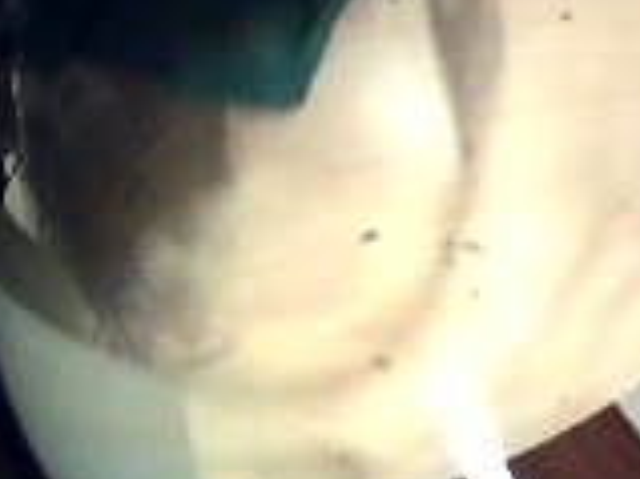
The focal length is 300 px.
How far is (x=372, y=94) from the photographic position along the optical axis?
0.212 feet

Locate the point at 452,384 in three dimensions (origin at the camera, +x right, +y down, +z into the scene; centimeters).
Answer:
(5.3, 7.0, 12.9)

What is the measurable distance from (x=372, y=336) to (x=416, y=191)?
0.06m

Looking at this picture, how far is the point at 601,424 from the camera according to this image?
0.84 m

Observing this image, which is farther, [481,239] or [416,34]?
[481,239]

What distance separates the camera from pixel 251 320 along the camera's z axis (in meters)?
0.11

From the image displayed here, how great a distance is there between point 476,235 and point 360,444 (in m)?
0.15

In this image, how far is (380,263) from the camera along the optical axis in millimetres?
90

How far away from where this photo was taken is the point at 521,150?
0.215 ft

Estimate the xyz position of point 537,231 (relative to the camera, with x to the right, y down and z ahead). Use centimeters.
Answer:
(6.7, -0.1, 8.0)

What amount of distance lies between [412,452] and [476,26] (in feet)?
0.74

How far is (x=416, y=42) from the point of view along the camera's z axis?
0.06m

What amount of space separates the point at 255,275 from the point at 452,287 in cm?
6.1

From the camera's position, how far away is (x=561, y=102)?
5.6 cm

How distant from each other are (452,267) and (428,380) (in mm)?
65

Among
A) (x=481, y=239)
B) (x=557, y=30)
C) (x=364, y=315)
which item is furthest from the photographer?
(x=364, y=315)

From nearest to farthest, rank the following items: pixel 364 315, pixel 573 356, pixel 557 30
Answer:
pixel 557 30
pixel 364 315
pixel 573 356

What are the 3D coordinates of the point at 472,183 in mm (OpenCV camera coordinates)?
(39, -15, 73)

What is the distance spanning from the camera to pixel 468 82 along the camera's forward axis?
5.9 cm

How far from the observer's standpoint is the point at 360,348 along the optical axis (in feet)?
0.37

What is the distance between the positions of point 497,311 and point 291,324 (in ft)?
0.24

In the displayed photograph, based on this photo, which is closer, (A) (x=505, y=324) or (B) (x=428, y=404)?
(A) (x=505, y=324)

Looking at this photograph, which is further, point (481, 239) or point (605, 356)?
point (605, 356)
